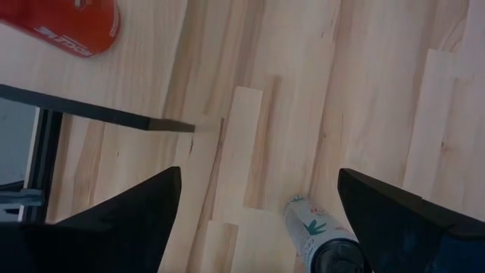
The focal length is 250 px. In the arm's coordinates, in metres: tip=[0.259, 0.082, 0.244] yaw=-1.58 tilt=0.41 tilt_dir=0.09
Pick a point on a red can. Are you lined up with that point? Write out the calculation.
Red can: at (76, 23)
Spot straight below the gripper: (260, 161)
Error right in the picture ≈ -0.131 m
Error up in the picture ≈ 0.106 m
Picture right, in the arm's axes = (cos(yaw), sin(yaw)) = (cos(-1.58), sin(-1.58)) = (-0.009, -1.000)
Picture up, in the arm's axes = (-sin(yaw), cos(yaw)) = (1.000, -0.009)
Move = error right · picture right + error up · picture up = -0.131 · (-0.009, -1.000) + 0.106 · (1.000, -0.009) = (0.107, 0.130) m
New position = tip + move = (0.259, 0.082) + (0.107, 0.130) = (0.366, 0.212) m
Distance to move = √(0.107² + 0.130²) = 0.168 m
Lined up (within 0.02 m)? 0.168 ≥ 0.02, so no
